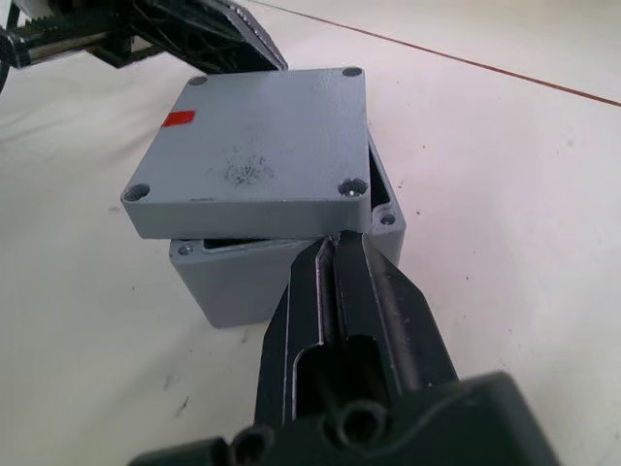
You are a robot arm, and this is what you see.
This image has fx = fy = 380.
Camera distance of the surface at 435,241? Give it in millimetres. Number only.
157
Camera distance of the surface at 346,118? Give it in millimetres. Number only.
121
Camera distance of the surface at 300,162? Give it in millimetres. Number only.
108
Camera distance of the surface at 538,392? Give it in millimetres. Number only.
124
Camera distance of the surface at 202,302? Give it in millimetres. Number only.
127
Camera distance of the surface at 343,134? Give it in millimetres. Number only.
116
